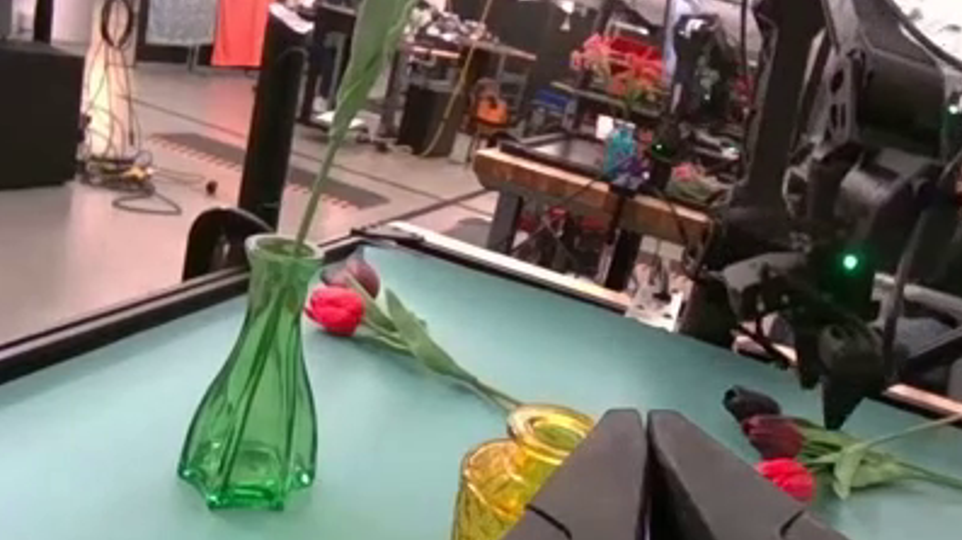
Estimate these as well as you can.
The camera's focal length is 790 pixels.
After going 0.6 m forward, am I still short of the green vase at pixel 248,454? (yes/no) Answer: No.
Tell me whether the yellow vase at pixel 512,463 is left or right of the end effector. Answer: The answer is left.
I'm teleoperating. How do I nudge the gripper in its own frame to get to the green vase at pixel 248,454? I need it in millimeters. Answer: Using the gripper's own axes, the move from the fingertips to the green vase at pixel 248,454 is 171 mm to the left, 137 mm down and 234 mm forward.
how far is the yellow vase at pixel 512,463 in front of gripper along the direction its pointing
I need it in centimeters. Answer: Roughly 19.2 cm.
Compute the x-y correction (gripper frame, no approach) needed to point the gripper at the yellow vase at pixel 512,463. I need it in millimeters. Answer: The gripper should go 39 mm to the left and 117 mm down.
